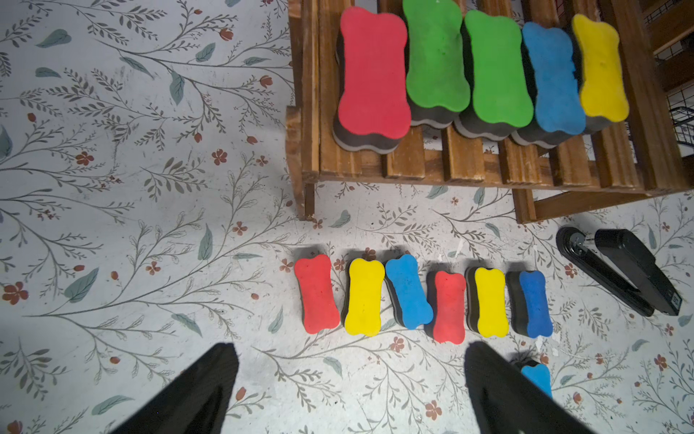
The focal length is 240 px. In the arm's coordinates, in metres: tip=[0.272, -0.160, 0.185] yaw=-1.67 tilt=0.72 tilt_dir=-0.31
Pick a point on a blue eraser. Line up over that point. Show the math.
Blue eraser: at (401, 268)
Spot straight below the gripper: (319, 308)
Offset right in the image ≈ 0.088 m
Offset up in the image ≈ 0.036 m
Image right, in the arm's axes = (cos(yaw), sin(yaw)) = (cos(-1.67), sin(-1.67)) = (-0.099, -0.995)
Image up, in the arm's axes = (-sin(yaw), cos(yaw)) = (0.995, -0.099)
Move = offset right × image right + offset up × image up = 0.088 × (-0.099, -0.995) + 0.036 × (0.995, -0.099) = (0.027, -0.091) m
New position = tip + move = (0.272, -0.160) + (0.027, -0.091) = (0.299, -0.251) m
Distance to move = √(0.027² + (-0.091)²) = 0.095 m
Already lined up (within 0.02 m)? 0.095 ≥ 0.02, so no
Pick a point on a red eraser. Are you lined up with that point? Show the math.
Red eraser: at (312, 270)
Spot straight below the gripper: (319, 308)
Offset right in the image ≈ -0.008 m
Offset up in the image ≈ 0.034 m
Image right, in the arm's axes = (cos(yaw), sin(yaw)) = (cos(-1.67), sin(-1.67)) = (-0.099, -0.995)
Image up, in the arm's axes = (-sin(yaw), cos(yaw)) = (0.995, -0.099)
Move = offset right × image right + offset up × image up = -0.008 × (-0.099, -0.995) + 0.034 × (0.995, -0.099) = (0.035, 0.005) m
New position = tip + move = (0.272, -0.160) + (0.035, 0.005) = (0.307, -0.155) m
Distance to move = √(0.035² + 0.005²) = 0.035 m
Lined up (within 0.02 m)? 0.035 ≥ 0.02, so no
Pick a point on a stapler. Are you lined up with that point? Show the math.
Stapler: at (625, 245)
Spot straight below the gripper: (319, 308)
Offset right in the image ≈ 0.335 m
Offset up in the image ≈ 0.059 m
Image right, in the arm's axes = (cos(yaw), sin(yaw)) = (cos(-1.67), sin(-1.67)) = (-0.099, -0.995)
Image up, in the arm's axes = (-sin(yaw), cos(yaw)) = (0.995, -0.099)
Move = offset right × image right + offset up × image up = 0.335 × (-0.099, -0.995) + 0.059 × (0.995, -0.099) = (0.026, -0.339) m
New position = tip + move = (0.272, -0.160) + (0.026, -0.339) = (0.298, -0.499) m
Distance to move = √(0.026² + (-0.339)²) = 0.340 m
Lined up (within 0.02 m)? 0.340 ≥ 0.02, so no
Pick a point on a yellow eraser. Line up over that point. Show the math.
Yellow eraser: at (367, 272)
Spot straight below the gripper: (319, 308)
Offset right in the image ≈ 0.049 m
Offset up in the image ≈ 0.033 m
Image right, in the arm's axes = (cos(yaw), sin(yaw)) = (cos(-1.67), sin(-1.67)) = (-0.099, -0.995)
Image up, in the arm's axes = (-sin(yaw), cos(yaw)) = (0.995, -0.099)
Move = offset right × image right + offset up × image up = 0.049 × (-0.099, -0.995) + 0.033 × (0.995, -0.099) = (0.028, -0.052) m
New position = tip + move = (0.272, -0.160) + (0.028, -0.052) = (0.300, -0.212) m
Distance to move = √(0.028² + (-0.052)²) = 0.059 m
Already lined up (within 0.02 m)? 0.059 ≥ 0.02, so no
